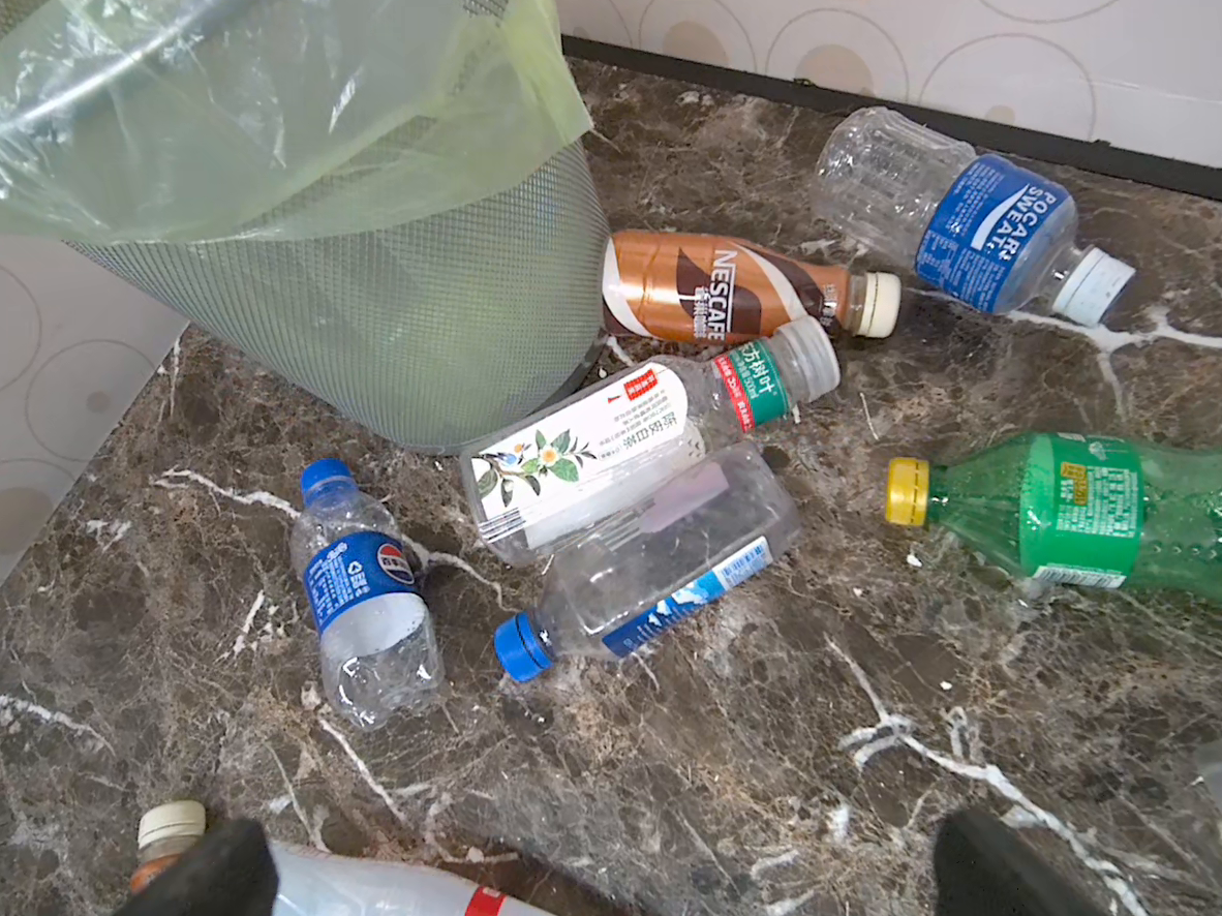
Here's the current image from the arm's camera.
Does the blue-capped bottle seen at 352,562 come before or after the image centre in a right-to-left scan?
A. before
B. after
B
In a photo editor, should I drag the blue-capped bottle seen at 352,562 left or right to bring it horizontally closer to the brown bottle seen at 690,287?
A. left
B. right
B
